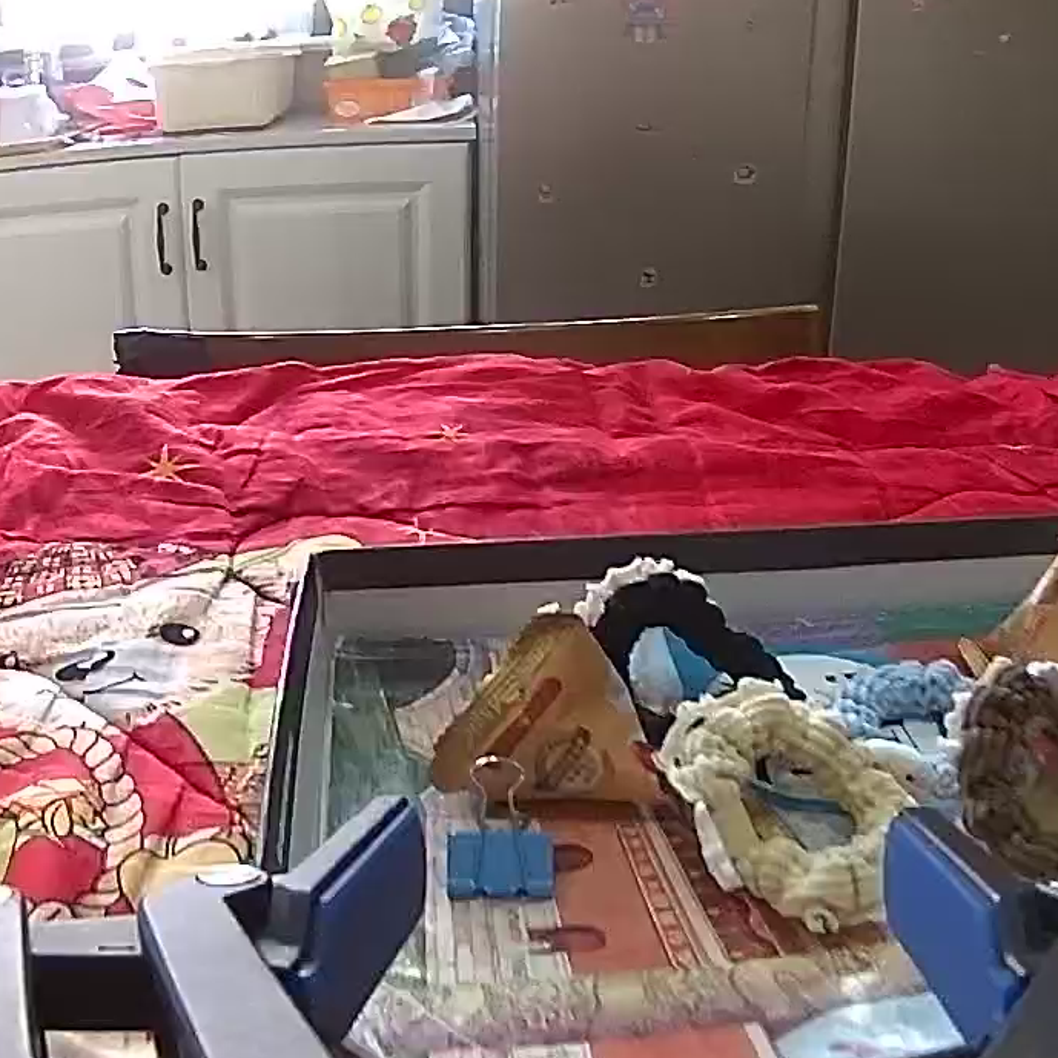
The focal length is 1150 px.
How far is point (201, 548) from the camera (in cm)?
42.7
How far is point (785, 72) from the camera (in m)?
1.355
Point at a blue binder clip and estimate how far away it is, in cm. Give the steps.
Pixel: (495, 862)
Edge pixels: (499, 757), (499, 899)
Span in the image = 899 - 757 = 142 px
True span ≈ 3.5 cm
Depth = focal length * true span / span in the image = 1150 * 3.5 / 142 = 28.3 cm
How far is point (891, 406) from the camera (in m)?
0.600
